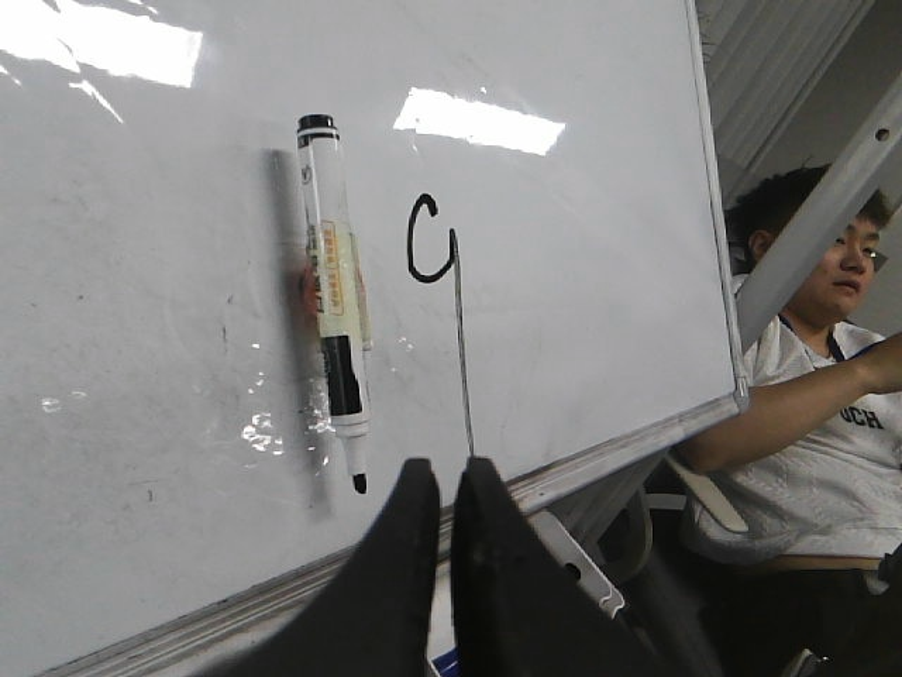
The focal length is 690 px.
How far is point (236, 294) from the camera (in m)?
0.246
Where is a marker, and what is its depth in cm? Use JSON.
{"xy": [343, 320], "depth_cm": 24.9}
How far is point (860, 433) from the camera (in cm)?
100.5
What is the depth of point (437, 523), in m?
0.089
